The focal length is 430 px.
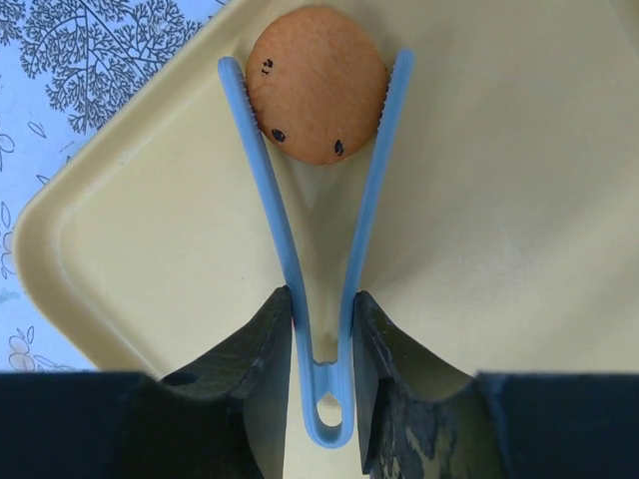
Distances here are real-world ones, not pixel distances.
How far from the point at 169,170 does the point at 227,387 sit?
0.104 meters

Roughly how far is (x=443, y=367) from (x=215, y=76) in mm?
110

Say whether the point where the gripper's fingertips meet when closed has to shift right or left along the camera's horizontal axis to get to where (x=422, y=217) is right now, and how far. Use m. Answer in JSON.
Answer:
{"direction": "right", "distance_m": 0.033}

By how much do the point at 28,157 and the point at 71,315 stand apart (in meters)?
0.064

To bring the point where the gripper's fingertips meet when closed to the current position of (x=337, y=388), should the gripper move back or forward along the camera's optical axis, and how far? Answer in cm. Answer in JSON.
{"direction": "forward", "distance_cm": 1.9}

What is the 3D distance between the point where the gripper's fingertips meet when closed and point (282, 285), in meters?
0.020

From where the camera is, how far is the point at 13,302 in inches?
7.34

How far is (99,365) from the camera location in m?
0.180

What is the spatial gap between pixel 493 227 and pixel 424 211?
2.3cm

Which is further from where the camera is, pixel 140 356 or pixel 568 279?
pixel 140 356

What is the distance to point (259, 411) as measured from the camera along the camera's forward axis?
0.233ft

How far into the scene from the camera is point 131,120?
0.143m

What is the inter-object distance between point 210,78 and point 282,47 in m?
0.029

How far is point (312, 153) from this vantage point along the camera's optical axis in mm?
130

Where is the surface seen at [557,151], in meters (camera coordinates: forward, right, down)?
(0.131, 0.073, -0.027)

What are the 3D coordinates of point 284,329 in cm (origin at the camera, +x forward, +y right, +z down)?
(11.3, -0.9, 2.4)

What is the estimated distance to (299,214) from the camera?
151 millimetres

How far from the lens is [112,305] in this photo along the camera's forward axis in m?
0.177

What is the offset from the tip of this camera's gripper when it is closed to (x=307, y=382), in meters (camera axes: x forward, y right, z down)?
(0.007, -0.006, 0.032)

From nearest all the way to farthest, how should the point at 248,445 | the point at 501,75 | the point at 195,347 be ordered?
the point at 248,445 < the point at 501,75 < the point at 195,347

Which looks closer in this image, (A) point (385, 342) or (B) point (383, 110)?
(A) point (385, 342)

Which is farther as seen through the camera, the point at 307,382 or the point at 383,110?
the point at 307,382

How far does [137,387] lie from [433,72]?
0.401ft

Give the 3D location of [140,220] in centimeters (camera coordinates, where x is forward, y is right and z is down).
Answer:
(16.0, -6.6, -0.7)

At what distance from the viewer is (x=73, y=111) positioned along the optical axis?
0.151 metres

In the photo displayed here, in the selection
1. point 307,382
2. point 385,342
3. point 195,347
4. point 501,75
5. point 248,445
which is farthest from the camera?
point 195,347

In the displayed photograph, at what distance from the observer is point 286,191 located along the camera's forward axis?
0.487ft
